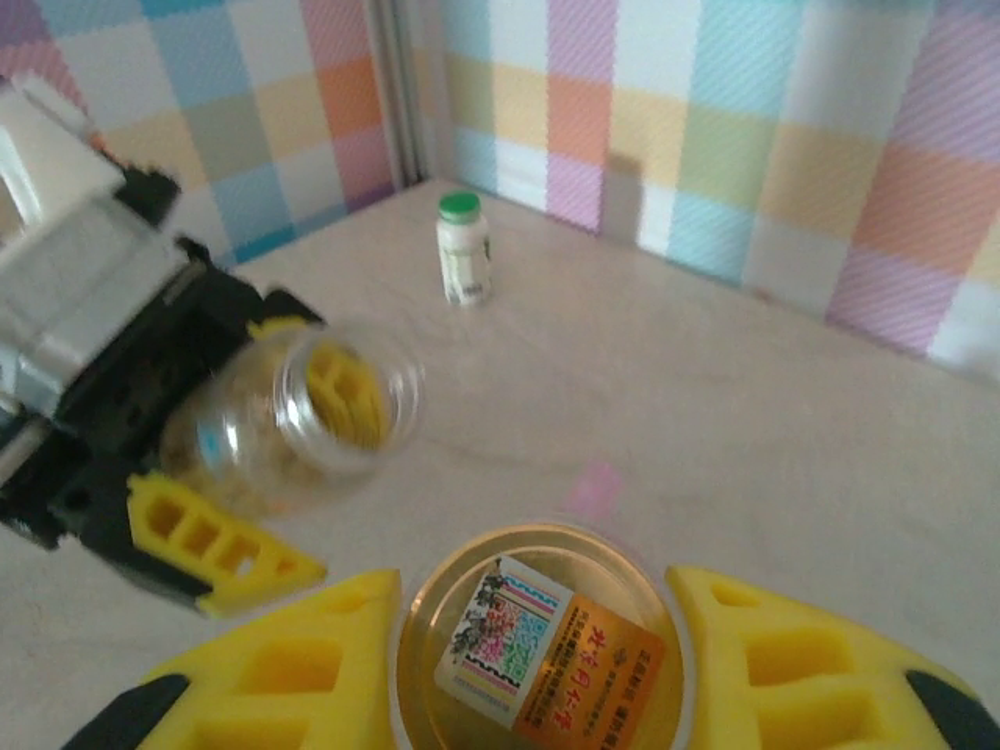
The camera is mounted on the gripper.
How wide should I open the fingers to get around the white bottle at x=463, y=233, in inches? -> 1.8 inches
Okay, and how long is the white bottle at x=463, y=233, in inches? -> 4.3 inches
